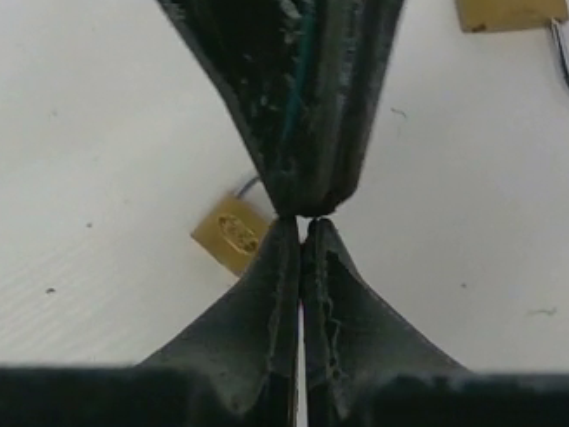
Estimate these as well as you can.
**If you measured straight from the point at x=63, y=223 to the point at x=500, y=226 with a ruler, what would you get?**
239mm.

**Depth estimate for the point at x=500, y=226, please.**
421mm.

**camera to the point at x=226, y=228 distance pls**
396mm.

